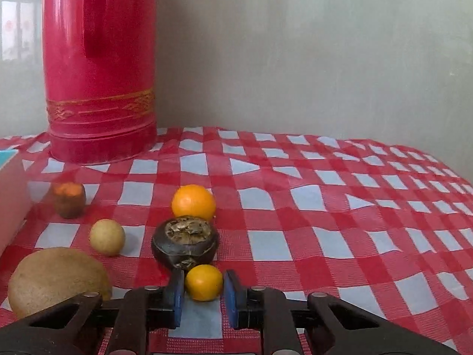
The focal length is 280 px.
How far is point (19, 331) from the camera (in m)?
0.061
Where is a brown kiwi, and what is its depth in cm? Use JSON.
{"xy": [59, 281], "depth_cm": 12.0}
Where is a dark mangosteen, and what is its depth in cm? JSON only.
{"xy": [185, 242], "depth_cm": 17.3}
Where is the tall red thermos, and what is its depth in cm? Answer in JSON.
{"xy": [98, 55], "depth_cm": 24.1}
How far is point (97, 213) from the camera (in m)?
0.231
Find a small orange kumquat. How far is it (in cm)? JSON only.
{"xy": [203, 282], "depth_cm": 15.4}
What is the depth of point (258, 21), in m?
0.358
